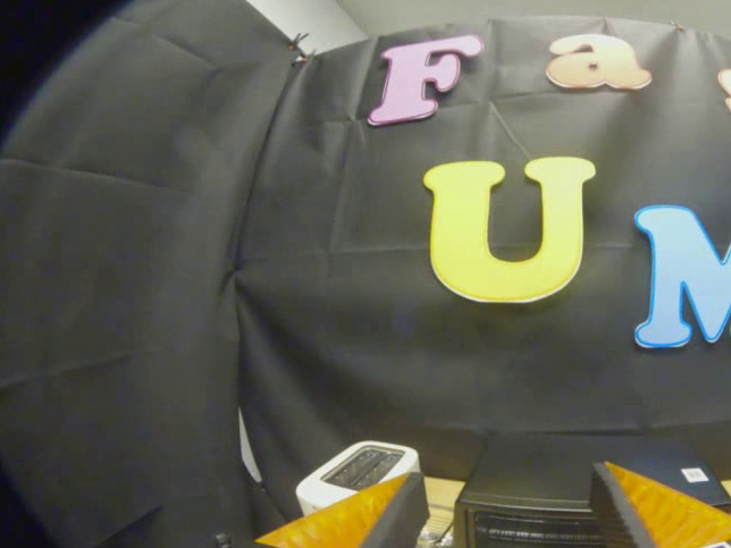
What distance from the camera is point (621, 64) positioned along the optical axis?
0.568 meters

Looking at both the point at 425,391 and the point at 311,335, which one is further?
the point at 311,335

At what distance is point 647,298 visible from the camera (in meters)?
0.506

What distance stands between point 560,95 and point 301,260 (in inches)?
28.85

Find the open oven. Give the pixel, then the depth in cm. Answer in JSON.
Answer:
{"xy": [543, 514], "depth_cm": 28.0}

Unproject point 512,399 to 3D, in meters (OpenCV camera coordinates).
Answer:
(0.272, 0.277, 0.616)

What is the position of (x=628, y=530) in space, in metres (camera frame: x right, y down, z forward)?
(0.066, 0.084, 0.057)

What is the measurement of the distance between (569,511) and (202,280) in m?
0.864

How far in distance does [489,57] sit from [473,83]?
0.109 m

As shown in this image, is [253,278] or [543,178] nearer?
[543,178]

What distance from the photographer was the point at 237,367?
86.8 centimetres

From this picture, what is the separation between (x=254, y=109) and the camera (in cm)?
94.0

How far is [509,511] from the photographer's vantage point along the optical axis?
0.301m

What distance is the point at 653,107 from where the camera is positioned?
0.521 metres

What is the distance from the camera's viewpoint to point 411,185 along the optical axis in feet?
2.532

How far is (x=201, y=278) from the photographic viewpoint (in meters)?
0.817

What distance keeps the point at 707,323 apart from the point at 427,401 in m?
0.602
